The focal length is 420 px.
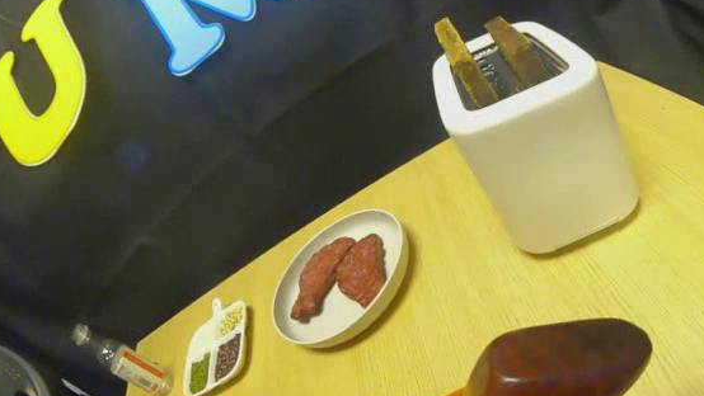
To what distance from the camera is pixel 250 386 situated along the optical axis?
451 mm

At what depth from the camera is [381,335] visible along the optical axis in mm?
374

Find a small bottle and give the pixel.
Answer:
(122, 361)

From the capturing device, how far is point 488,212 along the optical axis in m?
0.411

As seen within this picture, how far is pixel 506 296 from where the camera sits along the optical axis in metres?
0.312

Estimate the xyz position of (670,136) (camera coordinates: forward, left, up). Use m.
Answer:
(0.317, -0.311, 0.079)

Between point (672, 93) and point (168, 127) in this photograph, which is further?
point (168, 127)

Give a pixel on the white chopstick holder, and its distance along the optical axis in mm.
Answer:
(539,138), 244 mm

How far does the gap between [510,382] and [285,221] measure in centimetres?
71.8

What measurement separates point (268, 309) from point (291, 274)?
0.244 ft

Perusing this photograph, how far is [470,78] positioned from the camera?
0.867 ft

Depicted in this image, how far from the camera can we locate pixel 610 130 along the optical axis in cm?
23.6

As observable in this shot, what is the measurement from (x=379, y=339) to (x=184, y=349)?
1.516 ft

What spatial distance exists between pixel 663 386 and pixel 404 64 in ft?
2.067

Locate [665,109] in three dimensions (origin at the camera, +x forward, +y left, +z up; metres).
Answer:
(0.349, -0.337, 0.123)

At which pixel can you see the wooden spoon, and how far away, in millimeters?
(548, 386), 58 millimeters

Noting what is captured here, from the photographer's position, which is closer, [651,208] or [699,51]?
[651,208]

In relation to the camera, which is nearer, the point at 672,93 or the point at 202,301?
the point at 672,93

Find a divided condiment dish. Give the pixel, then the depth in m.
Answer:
(219, 348), 0.543 m

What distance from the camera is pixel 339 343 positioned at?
40.4 centimetres

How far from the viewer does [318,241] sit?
555 millimetres
